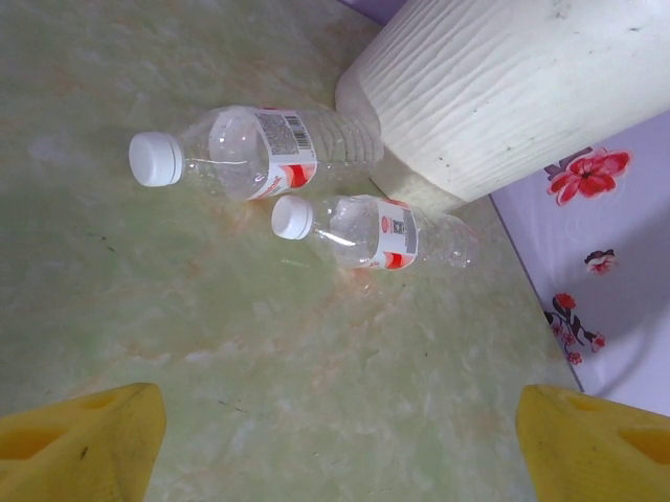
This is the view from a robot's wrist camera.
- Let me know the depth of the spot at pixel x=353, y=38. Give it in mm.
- 590mm
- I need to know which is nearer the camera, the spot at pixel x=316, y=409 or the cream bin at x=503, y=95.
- The spot at pixel x=316, y=409
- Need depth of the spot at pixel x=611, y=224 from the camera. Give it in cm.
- 62.4cm
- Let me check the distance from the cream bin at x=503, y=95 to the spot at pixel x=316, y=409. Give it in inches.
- 11.5in
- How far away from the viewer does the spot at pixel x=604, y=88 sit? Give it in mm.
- 313mm
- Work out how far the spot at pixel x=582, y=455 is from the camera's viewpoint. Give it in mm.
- 70mm
